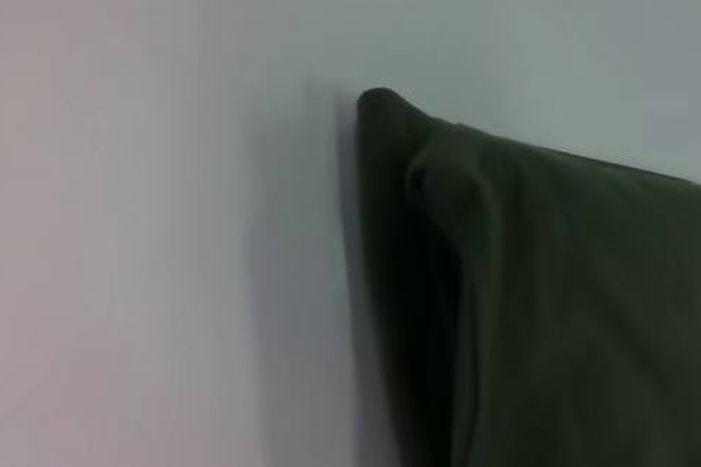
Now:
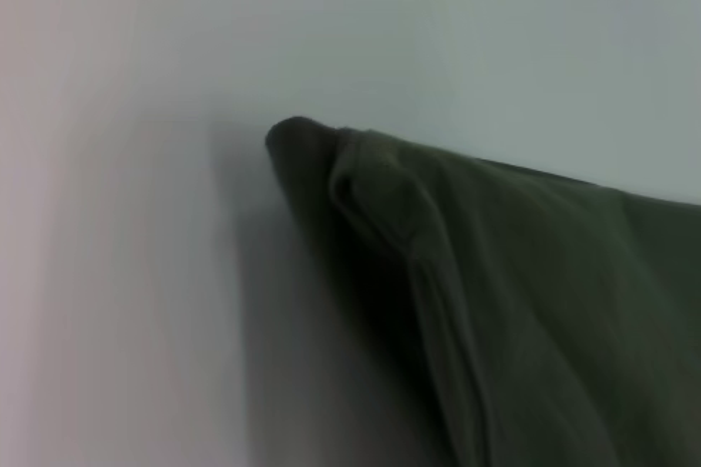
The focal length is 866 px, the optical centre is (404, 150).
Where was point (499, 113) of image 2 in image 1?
[598, 113]
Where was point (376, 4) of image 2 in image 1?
[483, 7]
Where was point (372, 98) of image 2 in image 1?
[481, 95]
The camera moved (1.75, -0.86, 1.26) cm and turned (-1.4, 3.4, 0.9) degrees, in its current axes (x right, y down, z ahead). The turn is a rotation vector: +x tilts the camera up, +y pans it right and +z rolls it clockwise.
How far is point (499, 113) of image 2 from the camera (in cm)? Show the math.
In image 1: (598, 113)
Lens distortion: small
With the camera's turn undone = (598, 113) rotated by (1.4, -3.4, -0.9) degrees = (544, 90)
Shift in x = 544 - 499 = 45 px
Pixels from centre = 544 - 404 = 140 px
Depth = (focal length · move right - pixels from centre · move ahead) / shift = (866 · 1.75 - 140 · 1.26) / 45 = (1515.5 - 176.4) / 45 = 1339.1 / 45 = 29.8 cm
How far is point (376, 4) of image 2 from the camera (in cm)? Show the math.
In image 1: (483, 7)
Lens distortion: small
With the camera's turn undone = (483, 7) rotated by (1.4, -3.4, -0.9) degrees = (429, -15)
Shift in x = 429 - 376 = 53 px
Pixels from centre = 429 - 404 = 25 px
Depth = (focal length · move right - pixels from centre · move ahead) / shift = (866 · 1.75 - 25 · 1.26) / 53 = (1515.5 - 31.5) / 53 = 1484 / 53 = 28.0 cm
